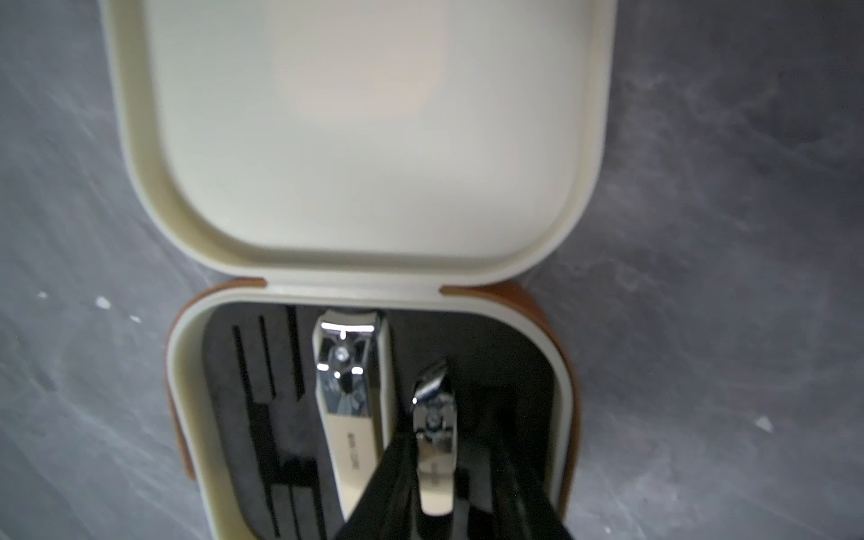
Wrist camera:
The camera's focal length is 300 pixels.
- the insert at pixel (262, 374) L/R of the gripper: left
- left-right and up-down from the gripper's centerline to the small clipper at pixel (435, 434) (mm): left: 1 / up: 10
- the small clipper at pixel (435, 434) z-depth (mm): 85
